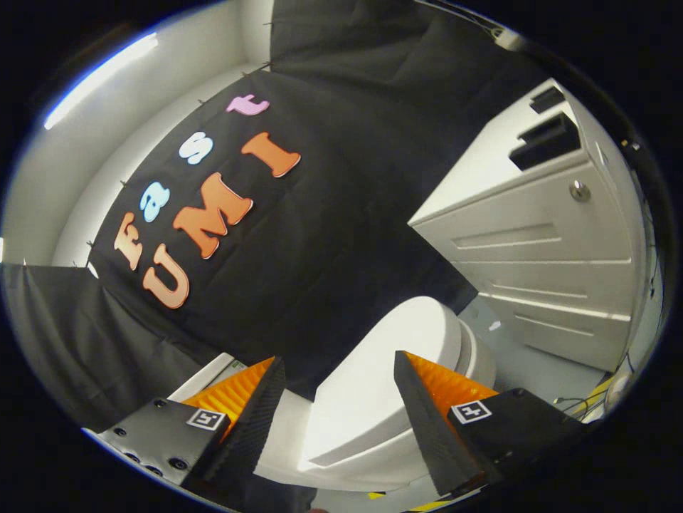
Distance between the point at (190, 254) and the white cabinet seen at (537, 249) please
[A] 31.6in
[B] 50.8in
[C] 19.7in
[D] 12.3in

[B]

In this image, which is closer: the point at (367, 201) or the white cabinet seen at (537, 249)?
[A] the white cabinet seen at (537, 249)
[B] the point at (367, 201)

[A]

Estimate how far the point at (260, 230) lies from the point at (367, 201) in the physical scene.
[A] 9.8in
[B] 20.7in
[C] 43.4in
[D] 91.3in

[B]

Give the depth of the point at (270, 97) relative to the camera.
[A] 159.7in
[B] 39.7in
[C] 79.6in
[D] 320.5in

[B]

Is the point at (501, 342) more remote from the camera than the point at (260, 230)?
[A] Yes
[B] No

[B]

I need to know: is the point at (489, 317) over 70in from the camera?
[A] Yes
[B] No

[B]

